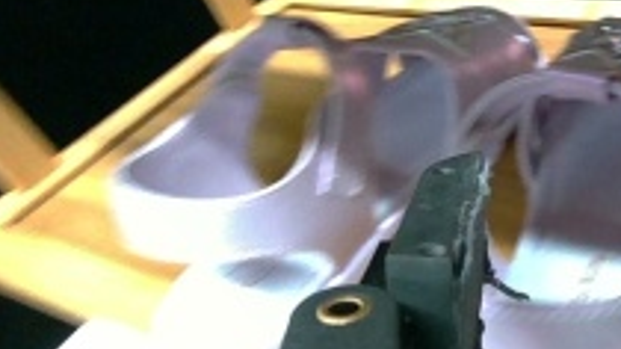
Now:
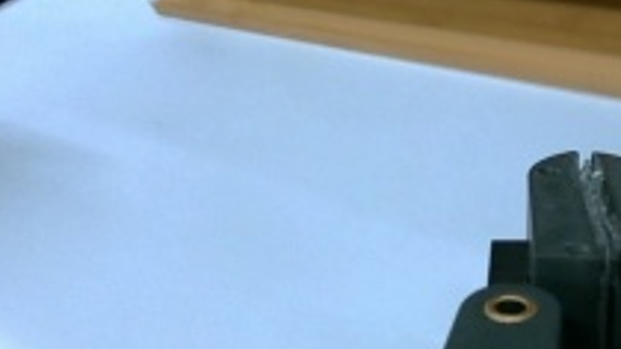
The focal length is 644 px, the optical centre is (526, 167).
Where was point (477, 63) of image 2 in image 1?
out of view
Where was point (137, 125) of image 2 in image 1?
out of view
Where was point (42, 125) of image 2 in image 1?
out of view
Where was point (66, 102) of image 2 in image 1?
out of view
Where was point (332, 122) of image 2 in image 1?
out of view
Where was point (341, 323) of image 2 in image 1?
out of view
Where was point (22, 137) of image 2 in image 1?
out of view
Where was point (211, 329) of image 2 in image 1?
out of view
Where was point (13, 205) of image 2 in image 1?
out of view
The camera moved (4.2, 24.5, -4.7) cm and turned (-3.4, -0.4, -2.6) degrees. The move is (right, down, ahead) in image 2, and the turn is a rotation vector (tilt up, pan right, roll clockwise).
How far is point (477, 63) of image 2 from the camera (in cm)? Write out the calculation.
Match in image 1: out of view, so can't triangulate
Depth by eye ≈ 33.0 cm
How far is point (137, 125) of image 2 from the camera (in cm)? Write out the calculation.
Match in image 1: out of view, so can't triangulate
Depth by eye ≈ 35.1 cm
